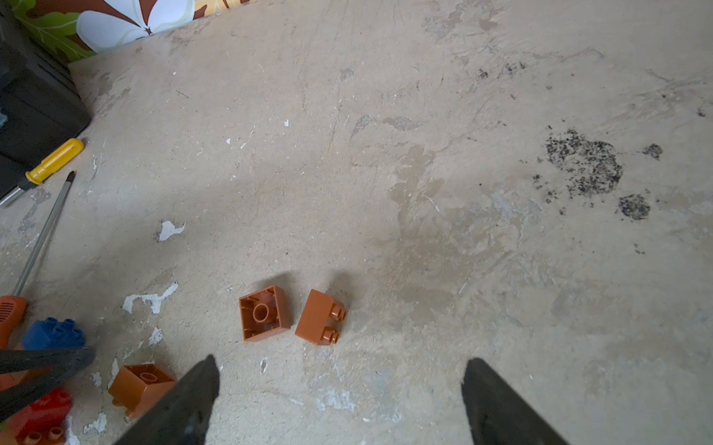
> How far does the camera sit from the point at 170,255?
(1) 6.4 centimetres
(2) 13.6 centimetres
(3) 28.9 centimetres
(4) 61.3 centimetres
(3)
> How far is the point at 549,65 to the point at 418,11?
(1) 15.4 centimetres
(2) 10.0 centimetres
(1)
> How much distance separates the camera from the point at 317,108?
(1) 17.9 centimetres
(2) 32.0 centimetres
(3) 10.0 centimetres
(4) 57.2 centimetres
(2)
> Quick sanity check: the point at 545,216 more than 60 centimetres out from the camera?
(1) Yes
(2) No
(2)
